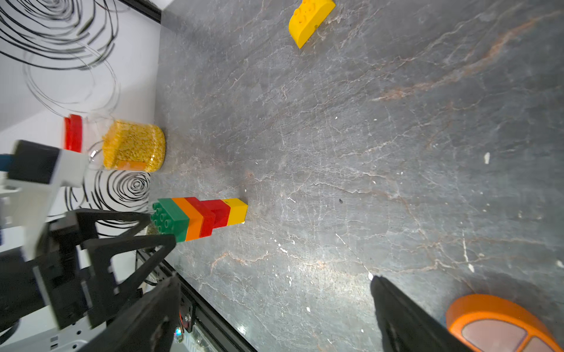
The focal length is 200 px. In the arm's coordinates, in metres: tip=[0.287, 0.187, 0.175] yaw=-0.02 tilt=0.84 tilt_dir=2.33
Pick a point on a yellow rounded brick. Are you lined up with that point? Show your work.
Yellow rounded brick: pixel (309, 21)
Going straight down, the gripper lands at: (367, 235)
Offset right in the picture ≈ -0.054 m
Offset up in the picture ≈ 0.256 m
Picture right, in the arm's axes = (cos(yaw), sin(yaw)) = (cos(-0.02), sin(-0.02)) = (1.000, -0.020)
Picture up, in the arm's axes = (-sin(yaw), cos(yaw)) = (0.020, 1.000)
Move = offset right * picture right + offset up * picture up = -0.054 * (1.000, -0.020) + 0.256 * (0.020, 1.000) = (-0.049, 0.257) m
New position = tip + move = (0.287, 0.187) + (-0.049, 0.257) = (0.238, 0.444) m
Distance to move = sqrt((-0.049)^2 + 0.257^2) = 0.262 m
Lined up (within 0.02 m)? 0.262 >= 0.02, so no
